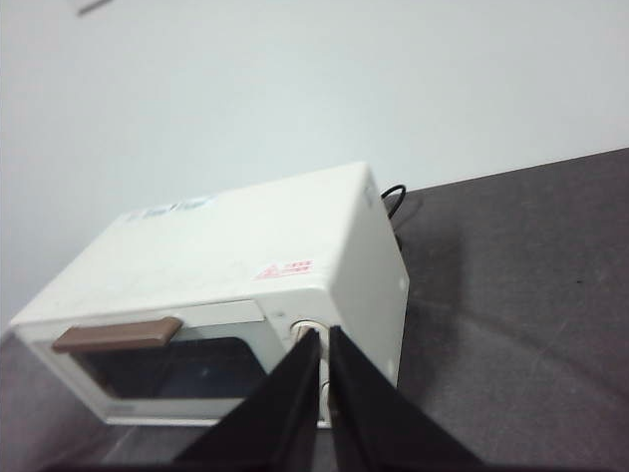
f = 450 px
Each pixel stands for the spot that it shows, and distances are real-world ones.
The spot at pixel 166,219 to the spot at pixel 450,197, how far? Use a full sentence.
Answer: The spot at pixel 166,219 and the spot at pixel 450,197 are 453 millimetres apart.
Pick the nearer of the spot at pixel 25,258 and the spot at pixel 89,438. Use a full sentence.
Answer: In this photo, of the spot at pixel 25,258 and the spot at pixel 89,438, the one closer to the camera is the spot at pixel 89,438.
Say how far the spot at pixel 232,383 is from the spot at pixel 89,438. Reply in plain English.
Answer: Straight-line distance, the spot at pixel 232,383 to the spot at pixel 89,438: 270 millimetres.
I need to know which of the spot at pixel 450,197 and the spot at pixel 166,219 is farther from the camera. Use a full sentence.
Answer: Between the spot at pixel 450,197 and the spot at pixel 166,219, the one lying at greater depth is the spot at pixel 450,197.
